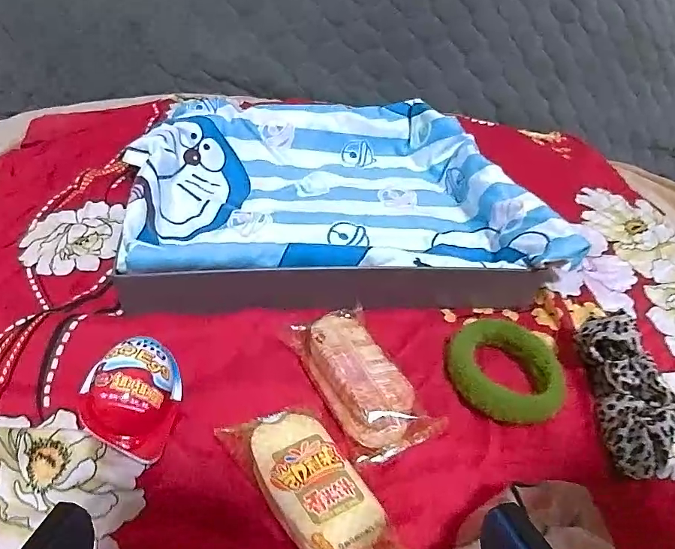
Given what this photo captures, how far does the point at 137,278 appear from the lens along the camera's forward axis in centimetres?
26.6

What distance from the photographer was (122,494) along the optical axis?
0.631ft

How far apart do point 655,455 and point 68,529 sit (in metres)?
0.301

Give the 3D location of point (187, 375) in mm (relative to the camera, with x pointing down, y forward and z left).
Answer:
(57, 254, 87)

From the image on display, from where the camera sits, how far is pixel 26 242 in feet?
1.006

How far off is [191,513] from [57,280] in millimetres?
199

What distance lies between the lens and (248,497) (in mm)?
198

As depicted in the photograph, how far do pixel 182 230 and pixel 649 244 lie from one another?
1.549ft

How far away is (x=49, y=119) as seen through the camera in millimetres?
507

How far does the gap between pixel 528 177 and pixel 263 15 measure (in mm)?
426

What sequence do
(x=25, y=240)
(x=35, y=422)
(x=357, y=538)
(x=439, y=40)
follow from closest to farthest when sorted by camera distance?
1. (x=357, y=538)
2. (x=35, y=422)
3. (x=25, y=240)
4. (x=439, y=40)

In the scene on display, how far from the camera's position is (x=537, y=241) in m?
0.327

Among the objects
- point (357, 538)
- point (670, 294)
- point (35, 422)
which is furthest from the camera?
point (670, 294)

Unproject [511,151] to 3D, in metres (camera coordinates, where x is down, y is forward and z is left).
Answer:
(-0.167, 0.560, -0.224)

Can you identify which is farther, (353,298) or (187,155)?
(187,155)

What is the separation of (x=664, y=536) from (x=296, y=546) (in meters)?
0.221

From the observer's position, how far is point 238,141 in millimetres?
445

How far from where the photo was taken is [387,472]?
218 mm

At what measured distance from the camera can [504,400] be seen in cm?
24.4

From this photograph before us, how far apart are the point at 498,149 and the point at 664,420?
41.4cm

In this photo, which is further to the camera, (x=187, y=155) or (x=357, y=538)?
(x=187, y=155)

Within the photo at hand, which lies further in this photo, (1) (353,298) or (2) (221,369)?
(1) (353,298)

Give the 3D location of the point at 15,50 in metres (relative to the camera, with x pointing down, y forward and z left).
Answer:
(-0.385, 0.536, 0.474)
